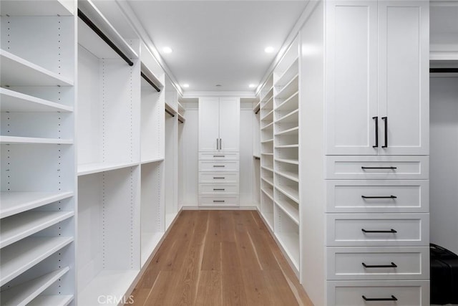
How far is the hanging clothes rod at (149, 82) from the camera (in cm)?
246.1
